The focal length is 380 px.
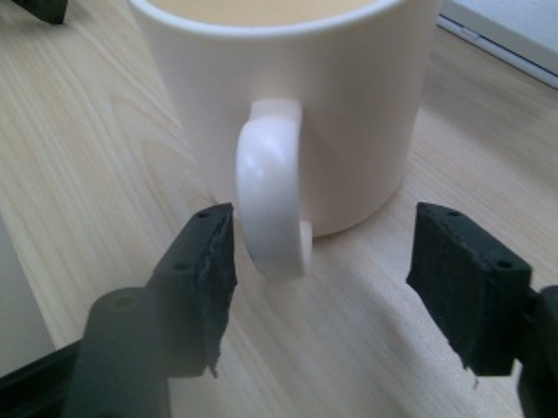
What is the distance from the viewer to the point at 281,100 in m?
0.09

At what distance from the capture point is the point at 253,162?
0.254 ft

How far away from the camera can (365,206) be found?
0.454 feet

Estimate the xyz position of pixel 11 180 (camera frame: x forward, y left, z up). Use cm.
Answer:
(18.1, 12.6, 1.4)

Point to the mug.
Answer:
(286,96)

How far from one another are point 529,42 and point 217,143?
15.3 centimetres

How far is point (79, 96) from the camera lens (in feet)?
0.68

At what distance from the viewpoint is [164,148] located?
181 millimetres

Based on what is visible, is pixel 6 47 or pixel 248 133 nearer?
pixel 248 133

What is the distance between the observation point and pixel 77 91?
21.0 centimetres

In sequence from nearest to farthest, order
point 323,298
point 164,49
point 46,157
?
point 164,49 < point 323,298 < point 46,157

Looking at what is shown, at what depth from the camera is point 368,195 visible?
134mm

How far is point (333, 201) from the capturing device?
127 mm

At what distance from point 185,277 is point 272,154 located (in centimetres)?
3.0

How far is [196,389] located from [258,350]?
0.077 feet

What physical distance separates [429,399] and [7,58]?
28.4 cm

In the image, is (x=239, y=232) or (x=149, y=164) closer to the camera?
(x=239, y=232)

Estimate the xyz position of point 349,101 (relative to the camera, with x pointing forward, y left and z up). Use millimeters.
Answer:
(97, -18, 28)
